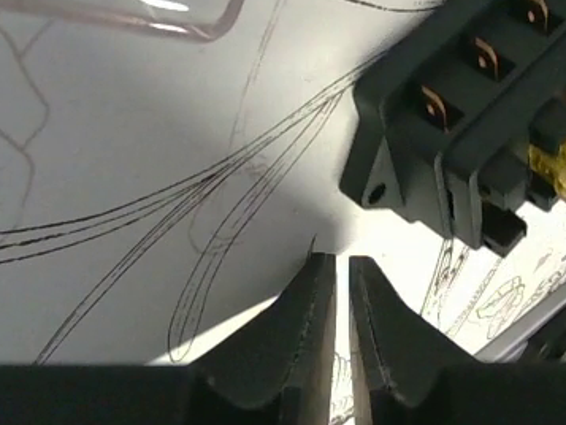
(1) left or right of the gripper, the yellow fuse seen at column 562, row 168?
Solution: right
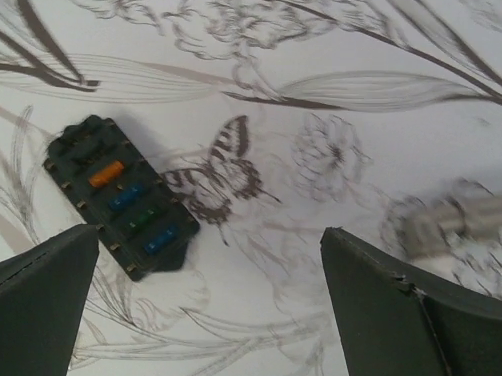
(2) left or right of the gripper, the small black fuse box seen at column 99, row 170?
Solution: left
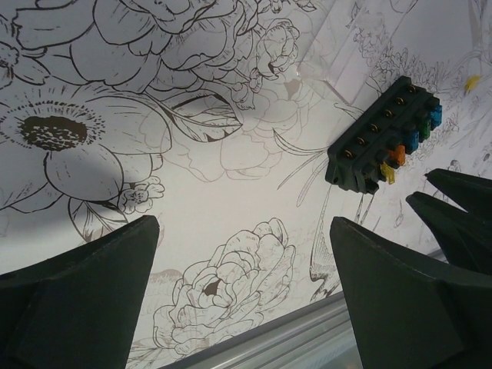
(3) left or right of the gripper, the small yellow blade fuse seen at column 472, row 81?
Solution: right
